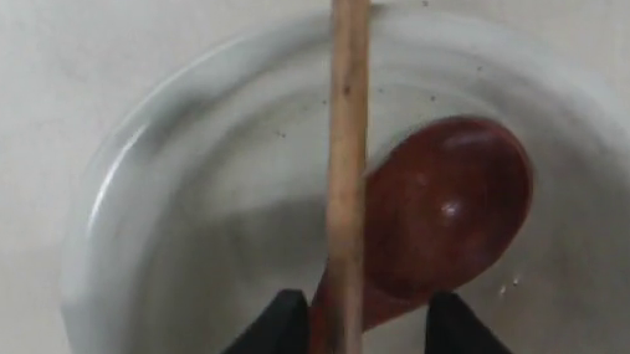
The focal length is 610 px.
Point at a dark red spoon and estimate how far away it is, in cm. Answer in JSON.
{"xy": [449, 194], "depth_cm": 14.8}
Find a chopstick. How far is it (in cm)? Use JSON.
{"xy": [349, 46], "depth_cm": 9.9}
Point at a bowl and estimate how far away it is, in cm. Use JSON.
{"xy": [198, 214], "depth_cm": 16.1}
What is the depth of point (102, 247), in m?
0.13
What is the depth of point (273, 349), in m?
0.09
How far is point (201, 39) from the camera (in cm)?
15.8
